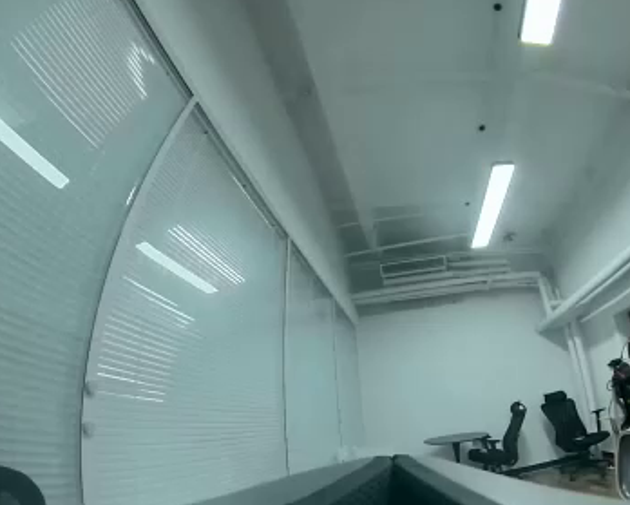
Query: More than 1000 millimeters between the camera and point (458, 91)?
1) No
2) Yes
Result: 2
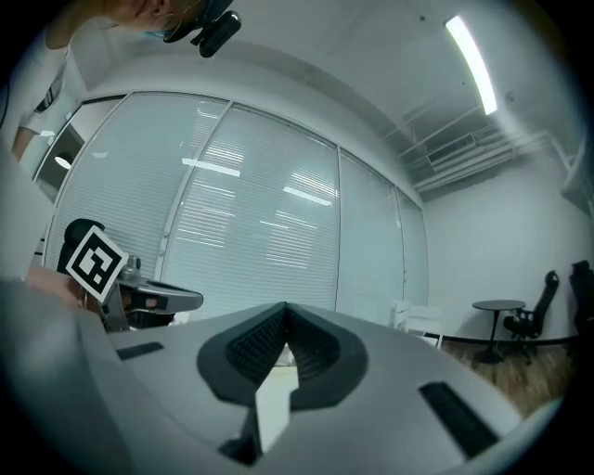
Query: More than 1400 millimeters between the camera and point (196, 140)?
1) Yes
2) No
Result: 2
